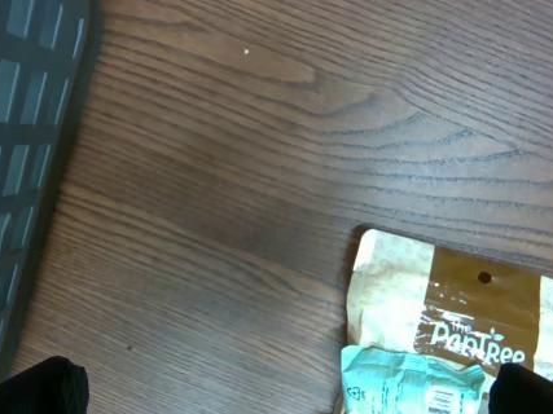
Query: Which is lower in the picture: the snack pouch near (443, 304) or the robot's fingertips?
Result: the robot's fingertips
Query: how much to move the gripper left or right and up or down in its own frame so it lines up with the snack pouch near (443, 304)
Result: right: 9.4 cm and down: 7.2 cm
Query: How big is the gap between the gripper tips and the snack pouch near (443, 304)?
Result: 17.5 cm
